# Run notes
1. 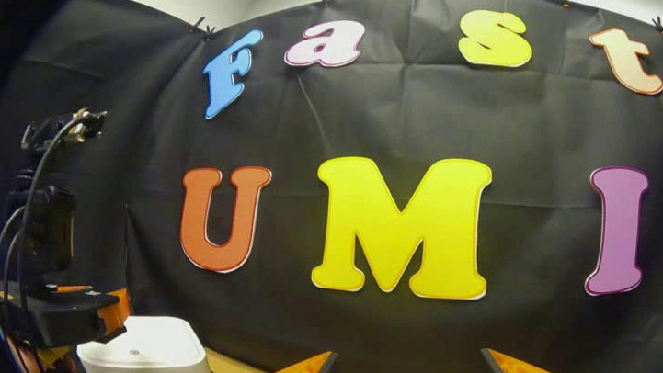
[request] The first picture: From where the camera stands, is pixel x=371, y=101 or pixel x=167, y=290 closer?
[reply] pixel x=371, y=101
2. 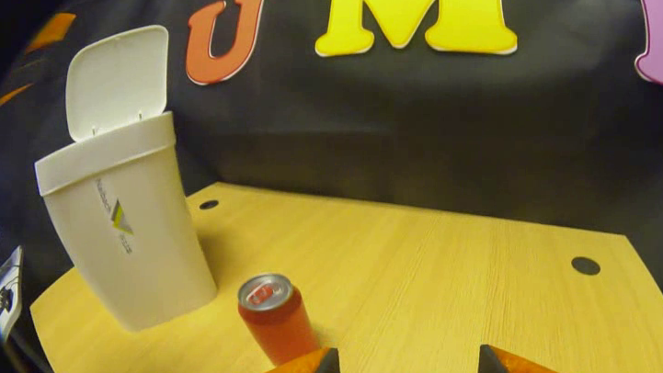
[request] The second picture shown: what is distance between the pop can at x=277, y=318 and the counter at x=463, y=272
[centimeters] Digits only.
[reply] 30.0
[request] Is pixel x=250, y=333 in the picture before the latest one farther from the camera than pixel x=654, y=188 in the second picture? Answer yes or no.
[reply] yes
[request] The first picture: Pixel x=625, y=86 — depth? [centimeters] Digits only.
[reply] 42.7
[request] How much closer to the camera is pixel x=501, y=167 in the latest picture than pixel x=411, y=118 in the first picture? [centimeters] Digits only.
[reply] 13.8
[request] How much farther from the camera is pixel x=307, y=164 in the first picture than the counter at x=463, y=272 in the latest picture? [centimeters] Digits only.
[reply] 28.1
